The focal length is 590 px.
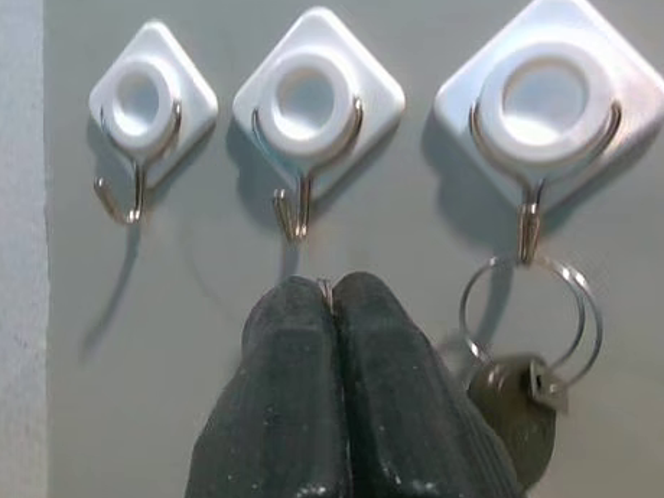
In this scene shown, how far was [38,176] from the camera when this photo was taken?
0.21m

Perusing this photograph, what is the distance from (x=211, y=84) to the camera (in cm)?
17.5

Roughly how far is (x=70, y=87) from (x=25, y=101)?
2.6cm

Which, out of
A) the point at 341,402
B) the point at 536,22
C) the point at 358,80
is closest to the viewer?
the point at 341,402

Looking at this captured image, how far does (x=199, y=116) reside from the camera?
0.581 feet

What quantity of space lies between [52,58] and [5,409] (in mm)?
140

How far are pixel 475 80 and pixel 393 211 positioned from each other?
0.04 m

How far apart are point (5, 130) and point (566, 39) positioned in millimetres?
195

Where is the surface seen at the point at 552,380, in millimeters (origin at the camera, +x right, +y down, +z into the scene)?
(49, 30, 135)

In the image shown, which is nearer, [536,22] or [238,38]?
[536,22]

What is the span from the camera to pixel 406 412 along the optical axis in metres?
0.06

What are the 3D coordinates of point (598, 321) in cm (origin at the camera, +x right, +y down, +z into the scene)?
(5.9, 1.6, 13.5)

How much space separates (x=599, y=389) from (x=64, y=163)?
7.08 inches

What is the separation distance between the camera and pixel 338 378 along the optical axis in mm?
70

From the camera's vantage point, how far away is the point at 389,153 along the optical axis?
15.4cm

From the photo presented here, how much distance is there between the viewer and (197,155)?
0.18 metres

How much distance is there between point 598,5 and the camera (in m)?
0.13

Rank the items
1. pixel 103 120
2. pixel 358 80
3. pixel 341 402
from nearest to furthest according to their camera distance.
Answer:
pixel 341 402 → pixel 358 80 → pixel 103 120

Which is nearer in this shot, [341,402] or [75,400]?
[341,402]

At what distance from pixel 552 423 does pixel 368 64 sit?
98mm

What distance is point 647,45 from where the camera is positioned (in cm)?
12.8

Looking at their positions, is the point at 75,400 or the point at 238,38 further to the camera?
the point at 75,400

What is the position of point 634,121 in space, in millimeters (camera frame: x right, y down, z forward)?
(64, -27, 130)
